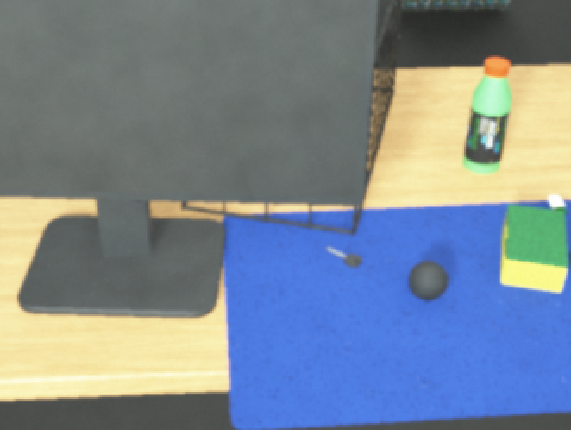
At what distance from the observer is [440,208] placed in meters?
1.130

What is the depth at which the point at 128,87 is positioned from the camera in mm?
887

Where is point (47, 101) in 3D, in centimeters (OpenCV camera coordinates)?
(-24.0, -11.5, 89.9)

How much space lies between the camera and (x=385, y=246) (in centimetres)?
106.9

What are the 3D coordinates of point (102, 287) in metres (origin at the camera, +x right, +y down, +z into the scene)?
(-0.202, 0.080, 0.990)

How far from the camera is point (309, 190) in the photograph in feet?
3.136

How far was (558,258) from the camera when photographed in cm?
99.0

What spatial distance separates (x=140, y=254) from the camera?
102.9cm

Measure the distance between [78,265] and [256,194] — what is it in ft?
0.746

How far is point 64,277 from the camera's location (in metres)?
1.003

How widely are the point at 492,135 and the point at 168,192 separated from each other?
444 millimetres

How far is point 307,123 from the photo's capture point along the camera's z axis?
2.972 feet

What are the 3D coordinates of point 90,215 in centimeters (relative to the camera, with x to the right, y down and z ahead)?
(-24.3, 0.0, 111.5)

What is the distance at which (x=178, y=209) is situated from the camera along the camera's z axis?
1.125 metres
